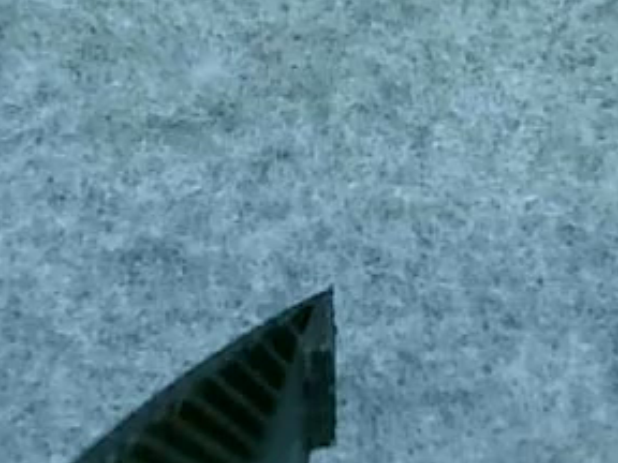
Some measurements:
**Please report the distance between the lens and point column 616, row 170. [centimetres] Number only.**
13.1

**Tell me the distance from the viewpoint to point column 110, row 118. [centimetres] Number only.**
13.9

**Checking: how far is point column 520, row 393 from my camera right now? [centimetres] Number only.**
13.2

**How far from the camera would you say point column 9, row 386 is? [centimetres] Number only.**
13.9

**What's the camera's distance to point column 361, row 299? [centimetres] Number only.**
13.5

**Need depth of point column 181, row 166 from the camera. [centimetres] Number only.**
13.7

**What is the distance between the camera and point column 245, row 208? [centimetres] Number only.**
13.6

